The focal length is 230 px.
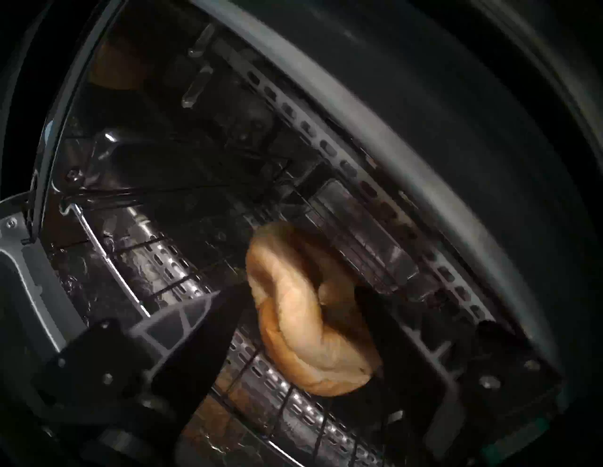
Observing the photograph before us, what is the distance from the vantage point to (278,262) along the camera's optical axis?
0.10m

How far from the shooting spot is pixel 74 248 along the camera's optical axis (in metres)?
0.13

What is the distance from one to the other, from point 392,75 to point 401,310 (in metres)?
0.08

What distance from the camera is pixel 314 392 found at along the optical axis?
10.1cm

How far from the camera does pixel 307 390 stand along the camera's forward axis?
0.10 metres

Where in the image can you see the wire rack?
[242,371]

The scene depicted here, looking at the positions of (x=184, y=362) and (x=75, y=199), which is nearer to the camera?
(x=184, y=362)

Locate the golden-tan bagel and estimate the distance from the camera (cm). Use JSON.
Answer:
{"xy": [303, 313], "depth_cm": 9.5}

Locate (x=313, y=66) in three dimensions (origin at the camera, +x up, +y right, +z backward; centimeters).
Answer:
(3.5, 0.3, -4.7)

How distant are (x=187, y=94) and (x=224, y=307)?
0.389 ft

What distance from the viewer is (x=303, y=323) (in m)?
0.09

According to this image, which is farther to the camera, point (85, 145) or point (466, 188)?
point (85, 145)

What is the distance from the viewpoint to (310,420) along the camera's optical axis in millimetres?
158

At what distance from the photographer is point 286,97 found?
11.0 centimetres

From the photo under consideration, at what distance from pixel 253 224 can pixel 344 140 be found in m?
0.22

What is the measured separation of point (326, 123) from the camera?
0.356 ft

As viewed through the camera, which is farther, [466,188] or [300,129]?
[300,129]

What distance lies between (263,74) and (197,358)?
130 mm

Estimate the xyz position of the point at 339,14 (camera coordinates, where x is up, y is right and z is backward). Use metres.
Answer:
(0.043, 0.008, -0.039)
